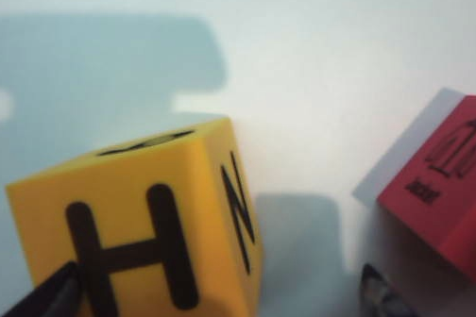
The lateral and vertical move bringing the gripper in line with the block at 472,192 is 6.5 centimeters to the right and 0.5 centimeters up.
